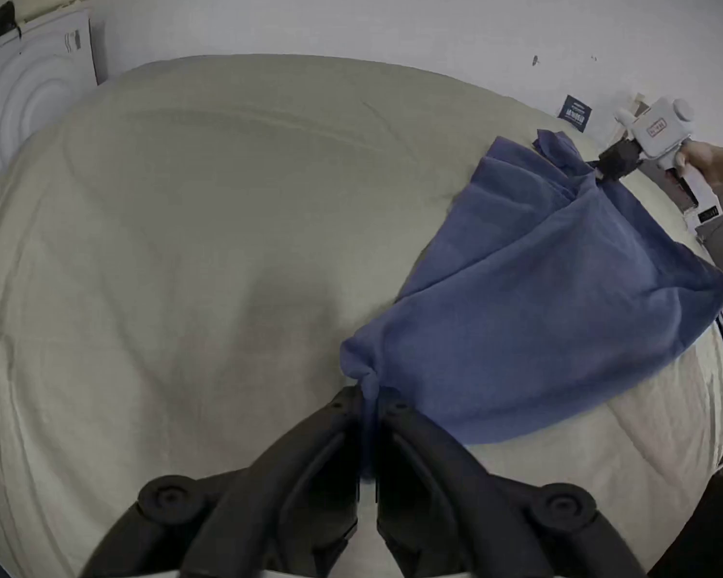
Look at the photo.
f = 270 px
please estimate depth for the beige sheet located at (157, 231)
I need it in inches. About 6.1 inches
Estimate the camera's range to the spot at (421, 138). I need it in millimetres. About 282 millimetres
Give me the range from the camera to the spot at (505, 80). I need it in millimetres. About 710 millimetres
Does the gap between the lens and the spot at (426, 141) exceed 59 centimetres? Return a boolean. False
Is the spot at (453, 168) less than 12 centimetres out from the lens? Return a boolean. False
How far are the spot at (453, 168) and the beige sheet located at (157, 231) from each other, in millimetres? About 268 millimetres
